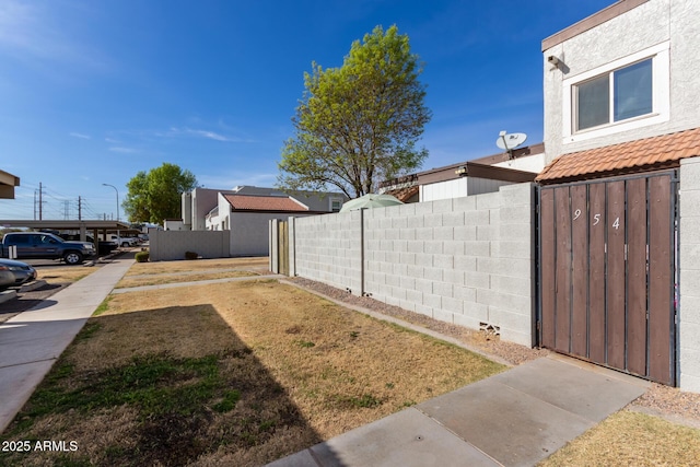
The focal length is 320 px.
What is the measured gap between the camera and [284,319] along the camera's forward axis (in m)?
6.30

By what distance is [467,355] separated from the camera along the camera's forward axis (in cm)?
430

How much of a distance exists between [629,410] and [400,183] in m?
10.6

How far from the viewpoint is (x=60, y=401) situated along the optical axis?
3.23 m

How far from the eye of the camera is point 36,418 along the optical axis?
9.67 ft

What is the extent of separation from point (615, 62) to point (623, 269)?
668 centimetres

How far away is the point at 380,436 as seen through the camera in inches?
101

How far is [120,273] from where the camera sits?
14.3 metres

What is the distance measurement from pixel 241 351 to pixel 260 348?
0.90 ft

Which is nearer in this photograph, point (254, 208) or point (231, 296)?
point (231, 296)

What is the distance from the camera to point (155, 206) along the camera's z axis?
43.6m

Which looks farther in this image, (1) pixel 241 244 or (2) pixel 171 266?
(1) pixel 241 244

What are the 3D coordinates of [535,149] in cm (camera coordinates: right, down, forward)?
(702, -319, 1218)

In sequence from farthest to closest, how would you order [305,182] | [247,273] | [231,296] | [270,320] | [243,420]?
1. [305,182]
2. [247,273]
3. [231,296]
4. [270,320]
5. [243,420]

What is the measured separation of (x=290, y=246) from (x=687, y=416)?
11.3 m

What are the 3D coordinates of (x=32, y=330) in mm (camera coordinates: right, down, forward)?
(-5693, 1744, 5762)

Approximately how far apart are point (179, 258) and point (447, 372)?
2175 centimetres

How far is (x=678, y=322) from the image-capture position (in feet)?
10.4

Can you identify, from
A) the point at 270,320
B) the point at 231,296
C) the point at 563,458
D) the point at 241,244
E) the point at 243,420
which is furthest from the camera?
the point at 241,244

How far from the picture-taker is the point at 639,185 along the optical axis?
342 centimetres

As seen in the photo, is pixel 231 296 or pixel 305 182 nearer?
pixel 231 296

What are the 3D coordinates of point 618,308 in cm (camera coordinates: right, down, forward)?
(300, 84, 360)

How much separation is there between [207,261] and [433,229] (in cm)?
1708
